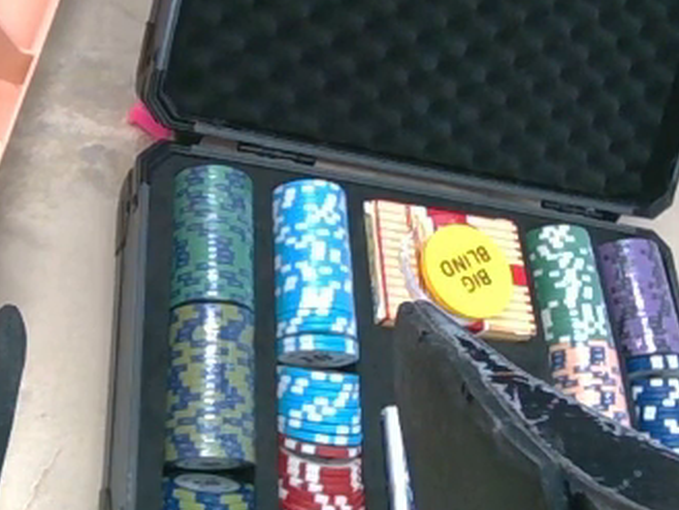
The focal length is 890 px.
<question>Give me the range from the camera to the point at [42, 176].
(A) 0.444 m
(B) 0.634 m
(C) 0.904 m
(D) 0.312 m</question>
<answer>(A)</answer>
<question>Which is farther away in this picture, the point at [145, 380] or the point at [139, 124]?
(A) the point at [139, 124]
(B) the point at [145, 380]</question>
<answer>(A)</answer>
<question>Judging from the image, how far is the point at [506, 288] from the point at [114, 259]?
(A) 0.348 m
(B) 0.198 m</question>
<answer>(B)</answer>
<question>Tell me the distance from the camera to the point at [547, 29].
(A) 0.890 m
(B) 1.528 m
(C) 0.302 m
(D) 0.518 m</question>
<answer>(D)</answer>
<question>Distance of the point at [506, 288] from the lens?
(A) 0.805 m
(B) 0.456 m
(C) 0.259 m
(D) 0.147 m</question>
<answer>(B)</answer>
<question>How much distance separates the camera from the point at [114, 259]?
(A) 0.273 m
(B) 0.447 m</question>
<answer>(B)</answer>
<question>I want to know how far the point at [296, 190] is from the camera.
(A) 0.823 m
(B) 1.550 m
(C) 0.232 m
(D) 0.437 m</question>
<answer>(D)</answer>
